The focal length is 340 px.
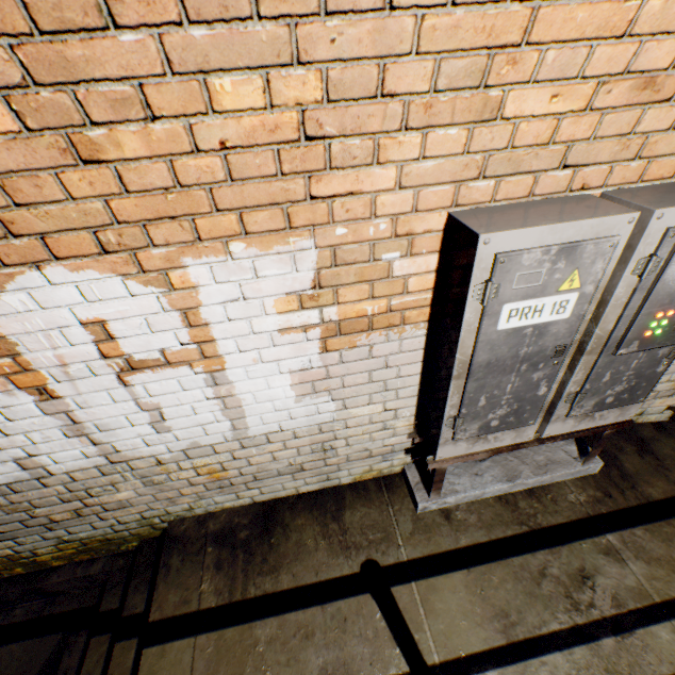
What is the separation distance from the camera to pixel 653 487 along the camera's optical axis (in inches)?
91.6

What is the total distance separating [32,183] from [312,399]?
55.1 inches

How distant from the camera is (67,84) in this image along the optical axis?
32.1 inches

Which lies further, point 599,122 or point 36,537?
point 36,537

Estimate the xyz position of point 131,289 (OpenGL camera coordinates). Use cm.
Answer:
(-77, 18, -127)

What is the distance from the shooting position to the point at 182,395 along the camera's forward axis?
1672 millimetres

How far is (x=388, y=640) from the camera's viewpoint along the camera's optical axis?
5.89 feet

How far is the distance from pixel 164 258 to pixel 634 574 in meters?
2.93

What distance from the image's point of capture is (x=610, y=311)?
1.44 meters

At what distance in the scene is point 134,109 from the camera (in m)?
0.88

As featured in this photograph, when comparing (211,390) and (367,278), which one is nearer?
(367,278)

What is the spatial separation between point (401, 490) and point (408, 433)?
483 millimetres

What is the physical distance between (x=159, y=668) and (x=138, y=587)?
0.57 m

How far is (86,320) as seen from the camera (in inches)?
52.0

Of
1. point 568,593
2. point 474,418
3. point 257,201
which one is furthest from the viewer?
point 568,593

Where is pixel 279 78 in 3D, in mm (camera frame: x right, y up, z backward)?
(-152, 677, -889)

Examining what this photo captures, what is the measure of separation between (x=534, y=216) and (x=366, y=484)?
6.63 feet

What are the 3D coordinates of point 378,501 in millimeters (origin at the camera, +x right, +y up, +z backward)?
(285, -1143, -2368)

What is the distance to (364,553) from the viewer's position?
213 cm

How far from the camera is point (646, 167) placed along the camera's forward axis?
52.3 inches

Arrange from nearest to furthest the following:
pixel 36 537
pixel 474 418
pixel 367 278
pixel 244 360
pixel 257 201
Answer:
pixel 257 201 < pixel 367 278 < pixel 244 360 < pixel 474 418 < pixel 36 537

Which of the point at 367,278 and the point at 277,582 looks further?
the point at 277,582

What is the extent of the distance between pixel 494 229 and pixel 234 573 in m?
2.34
